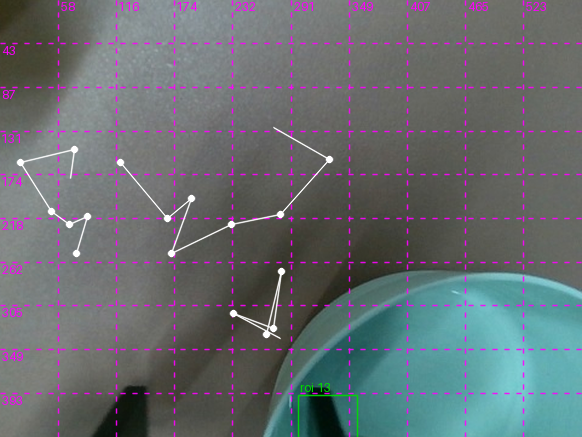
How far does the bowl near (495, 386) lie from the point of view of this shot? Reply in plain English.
Close to 176 millimeters.
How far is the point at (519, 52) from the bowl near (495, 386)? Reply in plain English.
That's roughly 116 millimeters.
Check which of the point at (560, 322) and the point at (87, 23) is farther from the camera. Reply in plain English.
The point at (560, 322) is deeper.
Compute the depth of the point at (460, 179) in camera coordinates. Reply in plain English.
Approximately 159 millimeters.
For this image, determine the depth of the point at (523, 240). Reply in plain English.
It's about 167 millimeters away.
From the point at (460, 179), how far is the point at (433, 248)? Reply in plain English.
About 24 millimeters.
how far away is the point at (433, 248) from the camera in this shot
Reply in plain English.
Approximately 162 millimeters.
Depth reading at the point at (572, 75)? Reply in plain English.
It's about 159 millimeters away.
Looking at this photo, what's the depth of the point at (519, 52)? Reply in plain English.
Its depth is about 155 millimeters.
